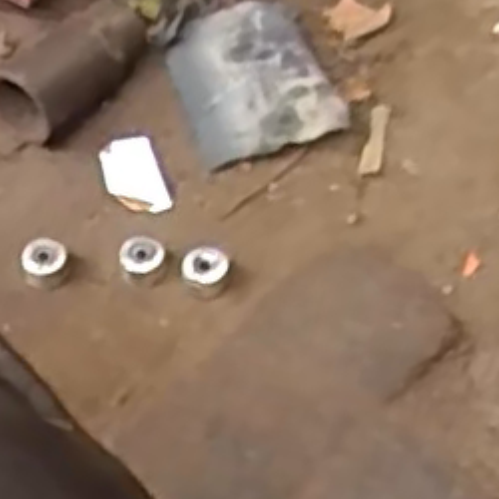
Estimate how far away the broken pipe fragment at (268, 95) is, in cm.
90.3
